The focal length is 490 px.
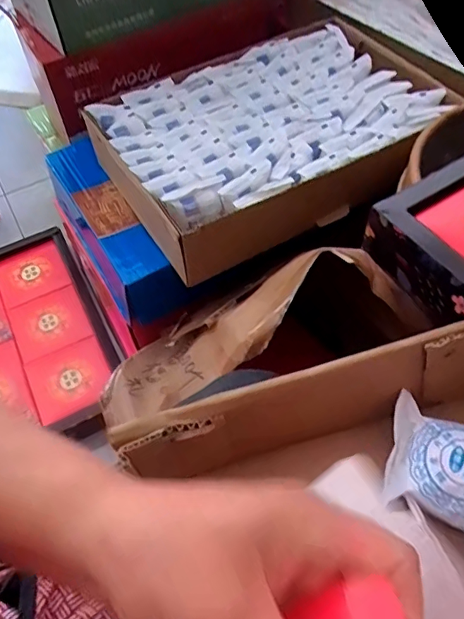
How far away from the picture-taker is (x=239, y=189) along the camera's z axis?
1.999ft

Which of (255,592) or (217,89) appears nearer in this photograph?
(255,592)

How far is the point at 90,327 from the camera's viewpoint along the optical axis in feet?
2.878

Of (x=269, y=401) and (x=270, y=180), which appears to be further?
(x=270, y=180)

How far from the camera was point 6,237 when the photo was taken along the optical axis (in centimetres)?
114.4

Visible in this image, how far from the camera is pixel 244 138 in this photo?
67.9cm

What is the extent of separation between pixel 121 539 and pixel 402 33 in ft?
2.943

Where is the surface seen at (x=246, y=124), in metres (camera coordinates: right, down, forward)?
(0.020, -0.263, 0.703)

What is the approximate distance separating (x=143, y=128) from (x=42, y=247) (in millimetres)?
432

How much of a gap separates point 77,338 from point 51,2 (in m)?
0.519

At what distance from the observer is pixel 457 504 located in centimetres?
31.4

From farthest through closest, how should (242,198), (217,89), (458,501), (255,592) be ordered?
(217,89) → (242,198) → (458,501) → (255,592)

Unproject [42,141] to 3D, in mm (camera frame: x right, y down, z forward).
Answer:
(-400, -356, 1044)

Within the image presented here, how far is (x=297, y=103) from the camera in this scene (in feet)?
2.382

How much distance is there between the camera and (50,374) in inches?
32.47

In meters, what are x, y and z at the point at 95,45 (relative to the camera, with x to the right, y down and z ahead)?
(-0.219, -0.425, 0.794)

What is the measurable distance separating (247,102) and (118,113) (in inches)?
7.65

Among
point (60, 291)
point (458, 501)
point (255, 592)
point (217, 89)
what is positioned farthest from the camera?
point (60, 291)

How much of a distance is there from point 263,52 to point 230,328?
498 mm

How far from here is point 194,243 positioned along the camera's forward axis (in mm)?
573

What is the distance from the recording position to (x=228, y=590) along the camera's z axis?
154 millimetres

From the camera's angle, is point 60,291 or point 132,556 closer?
point 132,556

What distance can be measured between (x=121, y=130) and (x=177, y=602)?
0.667 metres
